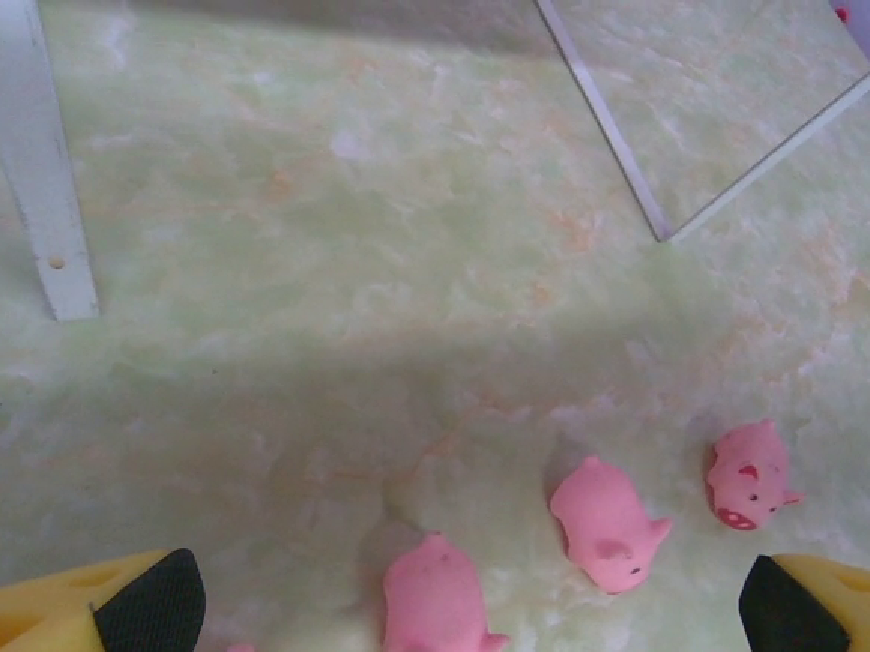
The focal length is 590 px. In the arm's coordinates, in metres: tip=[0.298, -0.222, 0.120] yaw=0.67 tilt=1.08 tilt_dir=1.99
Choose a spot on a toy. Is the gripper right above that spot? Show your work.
Toy: at (609, 529)
Spot straight below the gripper: (325, 611)
Gap right in the picture ≈ 0.091 m
Gap up in the picture ≈ 0.030 m
Picture right, in the arm's axes = (cos(yaw), sin(yaw)) = (cos(0.67), sin(0.67)) = (0.784, 0.621)
Picture up, in the arm's axes = (-sin(yaw), cos(yaw)) = (-0.621, 0.784)
Move = gap right × picture right + gap up × picture up = 0.091 × (0.784, 0.621) + 0.030 × (-0.621, 0.784) = (0.053, 0.080) m
Target = tip + move = (0.298, -0.222) + (0.053, 0.080) = (0.351, -0.142) m
Length of the move = √(0.053² + 0.080²) = 0.096 m
Lined up (within 0.02 m)? 0.096 ≥ 0.02, so no
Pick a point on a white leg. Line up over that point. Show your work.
White leg: at (21, 96)
Spot straight below the gripper: (325, 611)
Gap right in the picture ≈ -0.089 m
Gap up in the picture ≈ 0.074 m
Picture right, in the arm's axes = (cos(yaw), sin(yaw)) = (cos(0.67), sin(0.67)) = (0.784, 0.621)
Picture up, in the arm's axes = (-sin(yaw), cos(yaw)) = (-0.621, 0.784)
Move = gap right × picture right + gap up × picture up = -0.089 × (0.784, 0.621) + 0.074 × (-0.621, 0.784) = (-0.116, 0.003) m
Target = tip + move = (0.298, -0.222) + (-0.116, 0.003) = (0.182, -0.219) m
Length of the move = √((-0.116)² + 0.003²) = 0.116 m
Already lined up (within 0.02 m)? 0.116 ≥ 0.02, so no
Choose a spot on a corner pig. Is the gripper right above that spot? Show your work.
Corner pig: at (749, 489)
Spot straight below the gripper: (325, 611)
Gap right in the picture ≈ 0.167 m
Gap up in the picture ≈ 0.056 m
Picture right, in the arm's axes = (cos(yaw), sin(yaw)) = (cos(0.67), sin(0.67)) = (0.784, 0.621)
Picture up, in the arm's axes = (-sin(yaw), cos(yaw)) = (-0.621, 0.784)
Move = gap right × picture right + gap up × picture up = 0.167 × (0.784, 0.621) + 0.056 × (-0.621, 0.784) = (0.096, 0.148) m
Target = tip + move = (0.298, -0.222) + (0.096, 0.148) = (0.394, -0.074) m
Length of the move = √(0.096² + 0.148²) = 0.176 m
Lined up (within 0.02 m)? 0.176 ≥ 0.02, so no
